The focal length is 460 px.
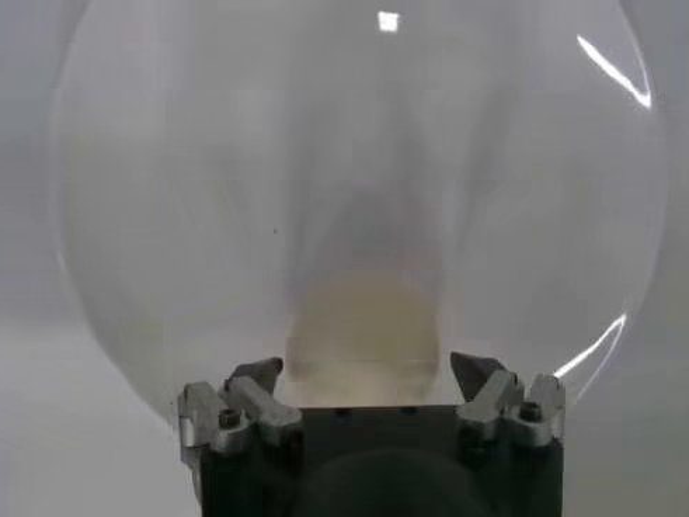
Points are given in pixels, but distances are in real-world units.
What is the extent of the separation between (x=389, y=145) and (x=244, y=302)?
0.117 m

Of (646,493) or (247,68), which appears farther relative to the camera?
(646,493)

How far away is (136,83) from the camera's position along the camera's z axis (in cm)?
22.5

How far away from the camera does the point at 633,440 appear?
0.964ft

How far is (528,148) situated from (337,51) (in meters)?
0.120

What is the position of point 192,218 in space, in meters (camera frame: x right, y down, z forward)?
(-0.079, -0.021, 0.242)

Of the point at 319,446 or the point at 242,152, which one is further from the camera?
the point at 242,152

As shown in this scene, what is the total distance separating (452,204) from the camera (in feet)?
0.864

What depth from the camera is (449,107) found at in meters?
0.259

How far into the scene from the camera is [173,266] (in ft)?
0.787

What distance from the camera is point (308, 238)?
0.833ft

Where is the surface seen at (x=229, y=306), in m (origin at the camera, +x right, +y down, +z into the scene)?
(-0.061, 0.026, 0.248)

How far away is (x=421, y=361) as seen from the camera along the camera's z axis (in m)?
0.264

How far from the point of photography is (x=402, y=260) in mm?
261

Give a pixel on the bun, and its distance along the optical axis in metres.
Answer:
(365, 323), 0.259 metres

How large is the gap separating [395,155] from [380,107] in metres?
0.027

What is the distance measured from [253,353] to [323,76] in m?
0.153
